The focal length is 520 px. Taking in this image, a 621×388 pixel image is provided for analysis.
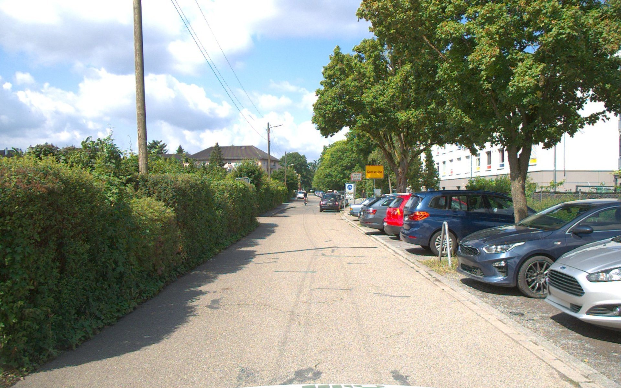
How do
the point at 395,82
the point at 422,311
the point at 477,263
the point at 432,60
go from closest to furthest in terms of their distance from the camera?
1. the point at 422,311
2. the point at 477,263
3. the point at 432,60
4. the point at 395,82

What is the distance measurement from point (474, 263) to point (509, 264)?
2.15ft

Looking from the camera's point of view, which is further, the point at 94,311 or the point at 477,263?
the point at 477,263

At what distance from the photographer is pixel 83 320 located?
5.55 m

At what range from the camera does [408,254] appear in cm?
1359

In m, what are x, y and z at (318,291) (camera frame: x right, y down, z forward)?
(0.04, 1.54, 8.35)

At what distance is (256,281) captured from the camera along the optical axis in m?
9.11

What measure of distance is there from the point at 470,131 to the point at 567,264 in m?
5.88

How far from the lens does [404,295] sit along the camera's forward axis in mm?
8043

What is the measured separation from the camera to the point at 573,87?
1122 centimetres

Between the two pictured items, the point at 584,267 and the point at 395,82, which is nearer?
the point at 584,267

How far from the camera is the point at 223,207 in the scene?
1459 cm

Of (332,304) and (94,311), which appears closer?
(94,311)

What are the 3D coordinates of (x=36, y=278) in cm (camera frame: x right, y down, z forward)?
(-249, 74, 465)

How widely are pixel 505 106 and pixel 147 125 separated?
23.9ft

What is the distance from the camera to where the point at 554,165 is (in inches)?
1576

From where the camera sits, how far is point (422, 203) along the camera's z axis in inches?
520

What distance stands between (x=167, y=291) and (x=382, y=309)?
11.1 ft

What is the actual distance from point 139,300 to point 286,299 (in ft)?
6.70

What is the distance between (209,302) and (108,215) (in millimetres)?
2024

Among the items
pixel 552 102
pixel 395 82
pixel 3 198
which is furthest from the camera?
pixel 395 82

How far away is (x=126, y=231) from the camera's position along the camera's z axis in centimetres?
702

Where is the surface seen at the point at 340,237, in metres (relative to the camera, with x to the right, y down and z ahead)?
(0.92, 1.61, 19.12)
